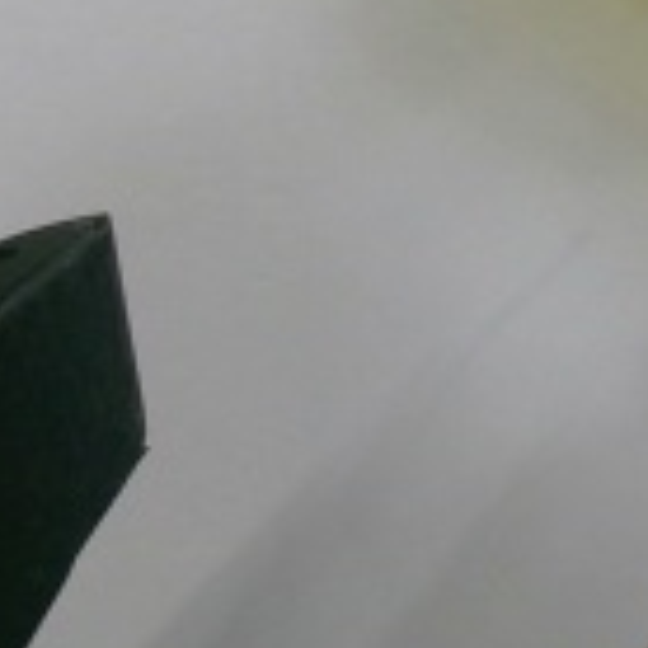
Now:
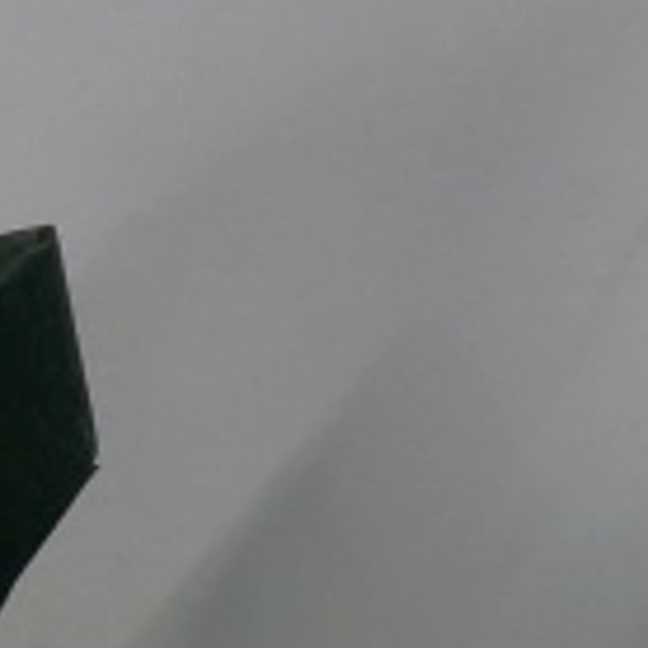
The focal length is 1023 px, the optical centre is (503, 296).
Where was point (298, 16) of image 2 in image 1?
[184, 99]
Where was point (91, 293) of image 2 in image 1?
out of view
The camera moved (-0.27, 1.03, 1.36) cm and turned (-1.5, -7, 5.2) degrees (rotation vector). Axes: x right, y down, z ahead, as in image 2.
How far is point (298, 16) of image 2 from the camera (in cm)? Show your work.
Same point in image 1: (184, 99)
Lens distortion: small
With the camera's turn undone = (184, 99) rotated by (1.5, 7, -5.2) degrees = (298, 101)
Shift in y = 101 - 16 = 85 px
Pixels from centre = 101 - 296 = -195 px
Depth = (focal length · move down - pixels from centre · move ahead) / shift = (1023 · 1.03 - (-195) · 1.36) / 85 = (1053.69 - (-265.2)) / 85 = 1318.89 / 85 = 15.5 cm
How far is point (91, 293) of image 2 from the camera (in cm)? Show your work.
Same point in image 1: out of view, so can't triangulate
Depth ≈ 13.6 cm
